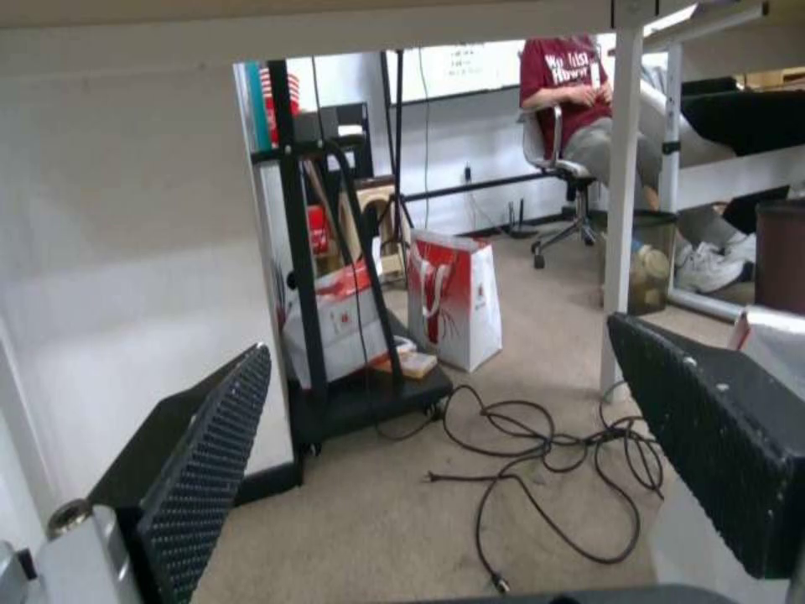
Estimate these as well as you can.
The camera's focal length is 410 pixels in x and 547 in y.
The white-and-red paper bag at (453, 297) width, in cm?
31.3 cm

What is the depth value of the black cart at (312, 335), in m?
0.991 m

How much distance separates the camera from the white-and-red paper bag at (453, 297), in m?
1.267 m

